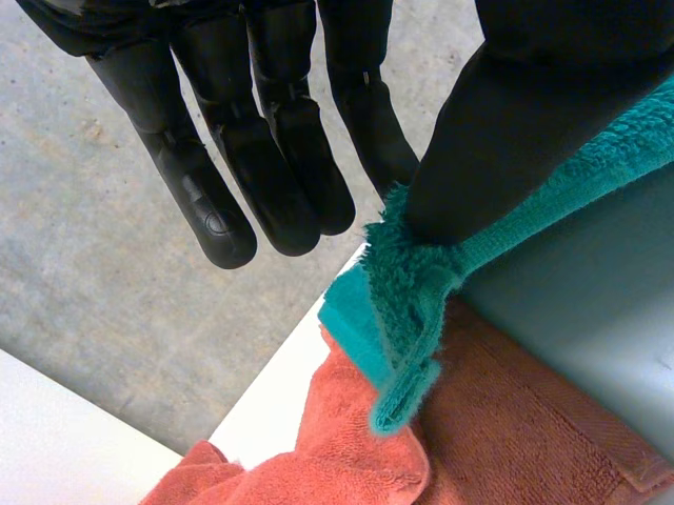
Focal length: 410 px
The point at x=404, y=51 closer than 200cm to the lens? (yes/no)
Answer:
yes
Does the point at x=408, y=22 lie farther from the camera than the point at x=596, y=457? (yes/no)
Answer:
yes
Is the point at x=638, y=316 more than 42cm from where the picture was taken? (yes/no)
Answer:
no
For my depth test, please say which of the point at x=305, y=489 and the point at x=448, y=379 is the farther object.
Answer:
the point at x=448, y=379
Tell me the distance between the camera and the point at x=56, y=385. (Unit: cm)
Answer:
58.6cm
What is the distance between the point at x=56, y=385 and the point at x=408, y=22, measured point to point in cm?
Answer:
77.0cm
